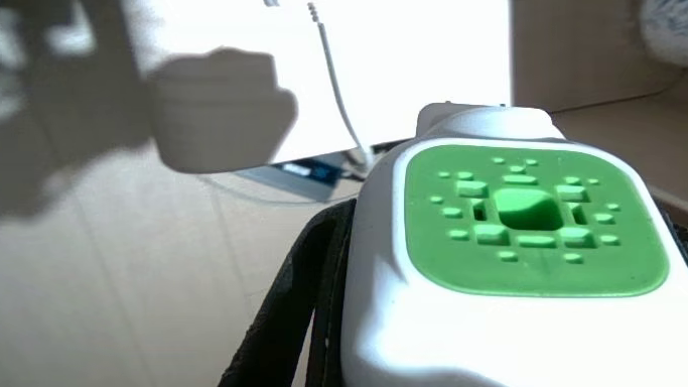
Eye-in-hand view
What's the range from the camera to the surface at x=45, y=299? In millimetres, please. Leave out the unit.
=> 1158
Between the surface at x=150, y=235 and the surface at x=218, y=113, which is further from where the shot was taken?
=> surface at x=150, y=235
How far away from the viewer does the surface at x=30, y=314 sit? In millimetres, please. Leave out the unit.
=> 1159
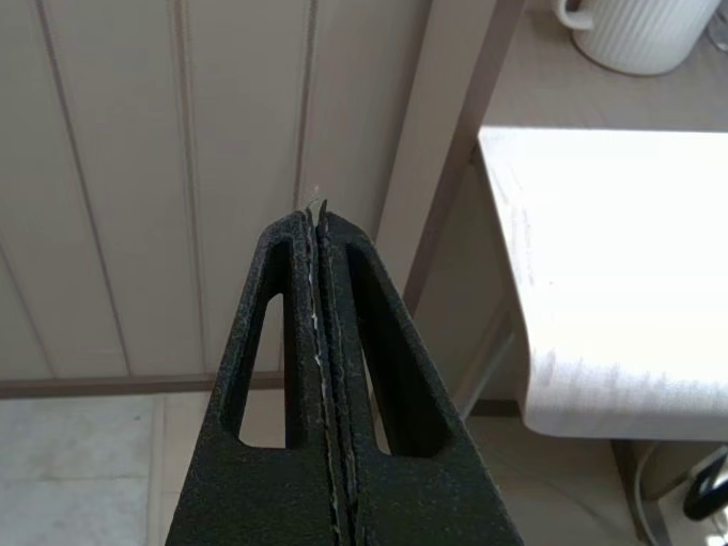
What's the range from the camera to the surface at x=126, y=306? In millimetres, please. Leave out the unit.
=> 1014
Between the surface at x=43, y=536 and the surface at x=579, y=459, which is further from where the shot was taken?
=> surface at x=579, y=459
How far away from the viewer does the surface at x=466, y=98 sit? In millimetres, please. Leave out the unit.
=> 502
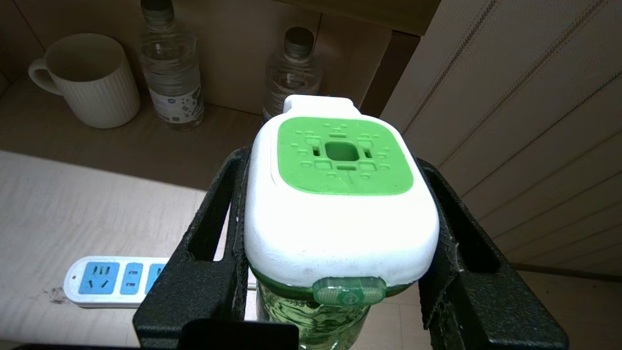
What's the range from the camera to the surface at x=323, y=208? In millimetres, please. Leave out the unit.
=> 73
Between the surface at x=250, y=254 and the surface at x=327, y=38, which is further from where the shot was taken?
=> surface at x=327, y=38
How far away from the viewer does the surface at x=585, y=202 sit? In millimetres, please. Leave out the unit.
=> 810
